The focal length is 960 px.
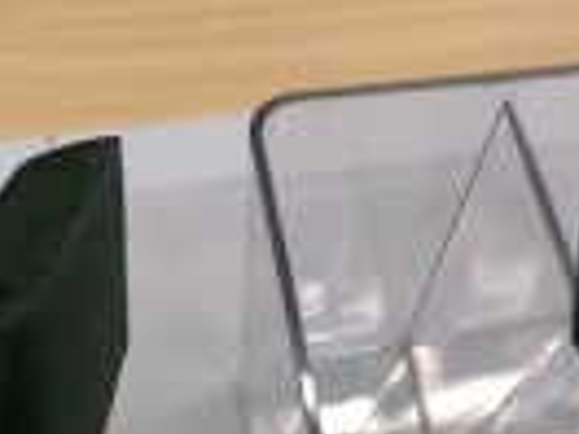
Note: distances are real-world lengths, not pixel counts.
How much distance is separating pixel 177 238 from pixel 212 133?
3.5 centimetres

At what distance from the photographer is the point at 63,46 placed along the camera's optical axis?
11.94 inches

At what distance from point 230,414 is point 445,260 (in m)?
0.063

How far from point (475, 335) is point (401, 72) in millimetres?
104

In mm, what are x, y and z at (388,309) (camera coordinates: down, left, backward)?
(23, -25, -240)

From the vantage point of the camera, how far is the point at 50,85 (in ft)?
0.965

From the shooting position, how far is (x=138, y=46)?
306mm

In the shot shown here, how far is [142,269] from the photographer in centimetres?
24.3

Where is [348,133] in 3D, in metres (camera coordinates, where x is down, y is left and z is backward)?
(-0.014, -0.010, -0.156)

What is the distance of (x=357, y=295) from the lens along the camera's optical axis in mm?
243

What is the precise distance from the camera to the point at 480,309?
23.8 centimetres

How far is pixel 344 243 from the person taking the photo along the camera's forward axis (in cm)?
19.3

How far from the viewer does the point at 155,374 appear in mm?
229

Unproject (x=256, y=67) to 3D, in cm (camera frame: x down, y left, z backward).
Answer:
(-4.8, 1.0, -30.4)

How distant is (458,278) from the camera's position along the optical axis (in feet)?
0.711
